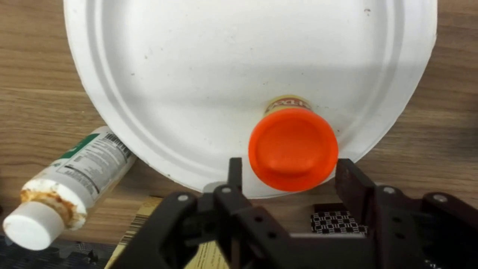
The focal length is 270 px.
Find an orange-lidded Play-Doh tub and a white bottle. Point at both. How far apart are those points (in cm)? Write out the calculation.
Orange-lidded Play-Doh tub: at (292, 141), depth: about 15.2 cm
White bottle: at (60, 194), depth: about 16.2 cm
Gap across the image: about 13.9 cm
Depth gap = 16.2 - 15.2 = 1.0 cm
Straight-line distance = sqrt(gap across the image^2 + depth gap^2) = sqrt(13.9^2 + 1.0^2) = 13.9 cm
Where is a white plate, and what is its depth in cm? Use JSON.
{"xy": [185, 62], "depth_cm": 19.2}
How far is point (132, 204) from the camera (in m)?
0.265
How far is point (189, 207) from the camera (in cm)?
10.9
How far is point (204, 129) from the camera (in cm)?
21.6
